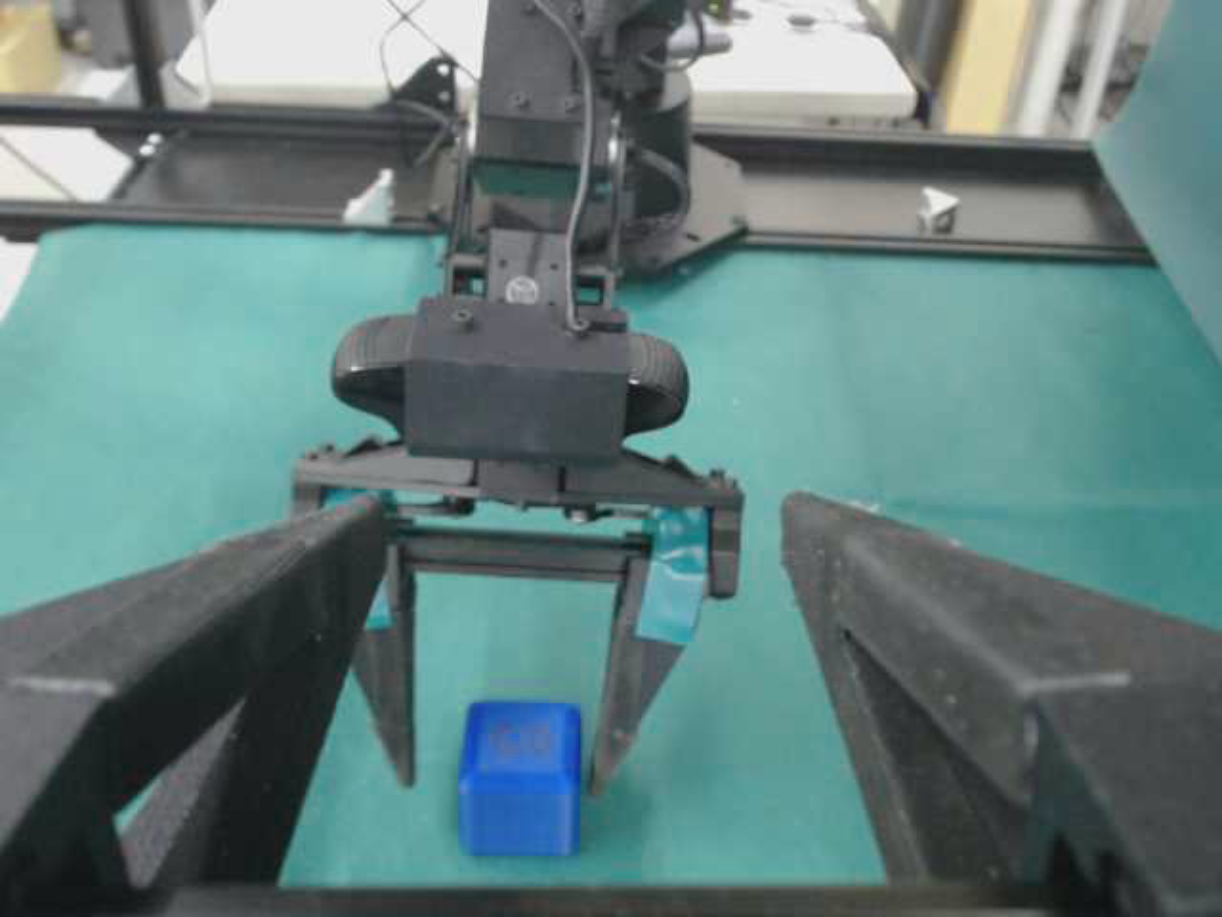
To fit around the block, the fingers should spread 1.6 in.
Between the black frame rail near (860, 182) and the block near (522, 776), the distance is 21.6 in.
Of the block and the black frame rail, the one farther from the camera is the black frame rail.
